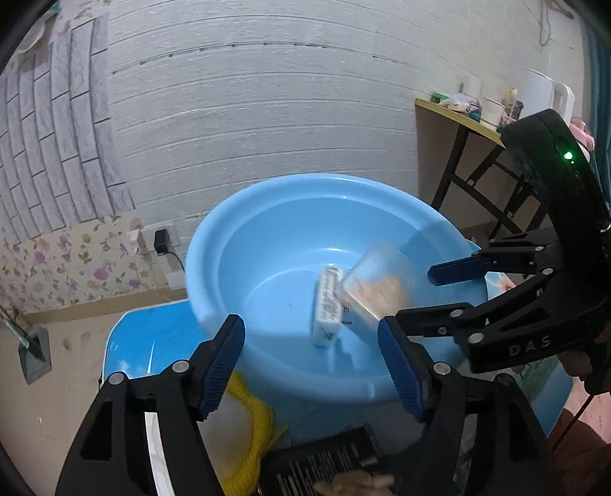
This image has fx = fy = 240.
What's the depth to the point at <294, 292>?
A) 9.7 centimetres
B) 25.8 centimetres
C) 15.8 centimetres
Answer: B) 25.8 centimetres
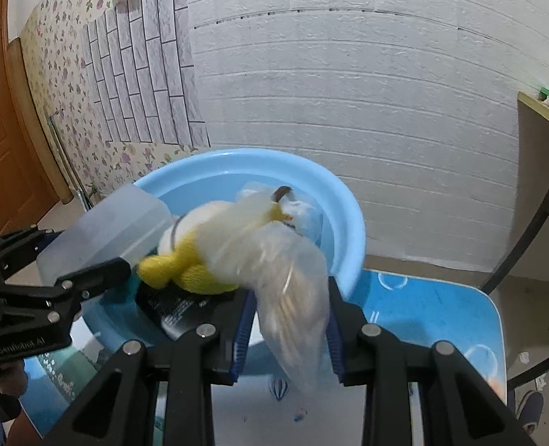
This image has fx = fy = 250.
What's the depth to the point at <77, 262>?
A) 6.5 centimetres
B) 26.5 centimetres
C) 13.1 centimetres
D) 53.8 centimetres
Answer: C) 13.1 centimetres
